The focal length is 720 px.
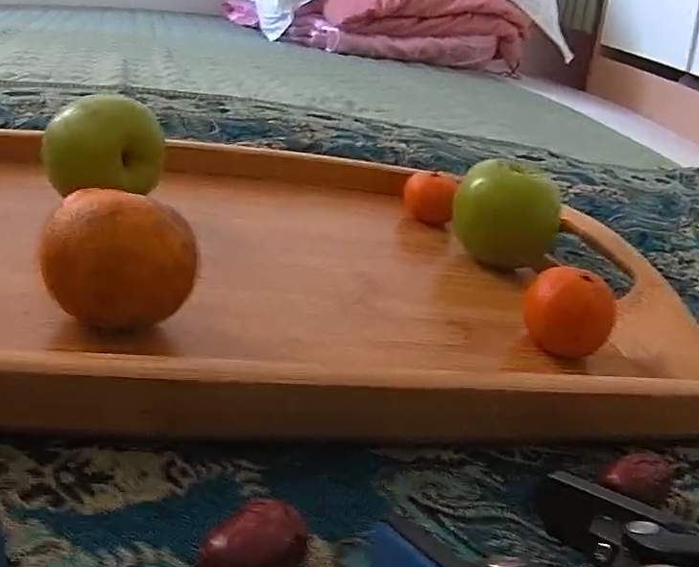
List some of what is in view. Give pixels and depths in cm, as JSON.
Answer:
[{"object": "wooden tray", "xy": [295, 313], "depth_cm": 27.8}]

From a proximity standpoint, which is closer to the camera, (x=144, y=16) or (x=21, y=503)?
(x=21, y=503)

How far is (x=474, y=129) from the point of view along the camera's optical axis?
2.702 ft

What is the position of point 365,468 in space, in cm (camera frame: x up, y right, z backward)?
(-5.5, 0.6, -20.9)

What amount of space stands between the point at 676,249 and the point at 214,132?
0.370m

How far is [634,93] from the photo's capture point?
1.616 m

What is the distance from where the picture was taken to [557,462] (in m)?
0.236

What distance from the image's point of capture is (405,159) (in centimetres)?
55.5

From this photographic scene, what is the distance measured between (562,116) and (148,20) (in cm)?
83.4

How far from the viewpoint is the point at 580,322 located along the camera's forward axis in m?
0.285

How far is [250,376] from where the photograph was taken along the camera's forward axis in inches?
7.66

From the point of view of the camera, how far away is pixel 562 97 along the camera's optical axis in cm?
145.1

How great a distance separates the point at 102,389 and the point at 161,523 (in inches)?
1.58

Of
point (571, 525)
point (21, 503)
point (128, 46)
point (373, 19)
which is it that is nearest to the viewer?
point (21, 503)

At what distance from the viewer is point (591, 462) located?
24.1cm

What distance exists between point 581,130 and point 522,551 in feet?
3.140

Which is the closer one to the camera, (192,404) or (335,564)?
(335,564)

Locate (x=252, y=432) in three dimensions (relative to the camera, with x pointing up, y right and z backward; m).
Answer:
(-0.043, -0.028, -0.202)
